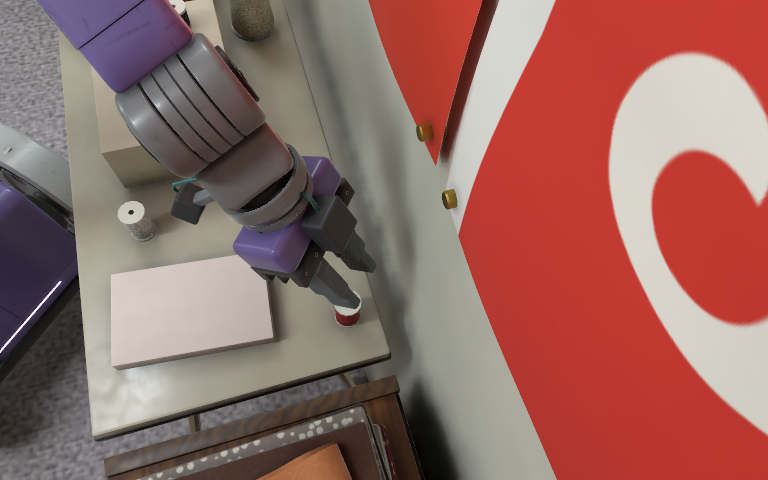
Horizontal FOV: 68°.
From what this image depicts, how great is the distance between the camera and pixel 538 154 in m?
0.22

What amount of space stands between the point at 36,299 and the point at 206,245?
614mm

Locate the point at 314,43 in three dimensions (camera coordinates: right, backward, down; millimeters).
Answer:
(-101, -823, -286)

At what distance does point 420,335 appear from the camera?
1.910 ft

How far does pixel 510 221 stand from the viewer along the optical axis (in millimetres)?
258

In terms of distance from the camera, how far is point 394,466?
1.804 feet

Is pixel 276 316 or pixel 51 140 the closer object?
pixel 276 316

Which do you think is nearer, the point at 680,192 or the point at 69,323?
the point at 680,192

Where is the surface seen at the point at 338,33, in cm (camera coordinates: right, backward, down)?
(-5.0, -62.7, -22.9)

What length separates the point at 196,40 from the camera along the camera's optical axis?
0.34 meters

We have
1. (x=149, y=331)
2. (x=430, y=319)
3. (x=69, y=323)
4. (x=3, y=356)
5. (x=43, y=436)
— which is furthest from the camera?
(x=69, y=323)

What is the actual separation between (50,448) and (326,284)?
3.218ft

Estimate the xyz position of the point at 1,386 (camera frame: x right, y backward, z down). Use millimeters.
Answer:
(-796, -1178, 305)

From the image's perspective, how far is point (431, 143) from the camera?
365mm

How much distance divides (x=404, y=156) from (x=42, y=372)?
1.09 m

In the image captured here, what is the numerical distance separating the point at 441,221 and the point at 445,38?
0.492 feet

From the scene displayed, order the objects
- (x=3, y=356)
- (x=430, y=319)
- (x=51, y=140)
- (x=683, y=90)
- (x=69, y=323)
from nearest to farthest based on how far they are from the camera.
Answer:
(x=683, y=90) → (x=430, y=319) → (x=3, y=356) → (x=69, y=323) → (x=51, y=140)

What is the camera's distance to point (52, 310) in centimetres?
109.7

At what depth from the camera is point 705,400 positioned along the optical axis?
0.535ft

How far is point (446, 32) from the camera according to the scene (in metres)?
0.29

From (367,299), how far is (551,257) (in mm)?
408

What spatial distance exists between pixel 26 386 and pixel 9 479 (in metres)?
0.18

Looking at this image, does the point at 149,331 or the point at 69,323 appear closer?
the point at 149,331
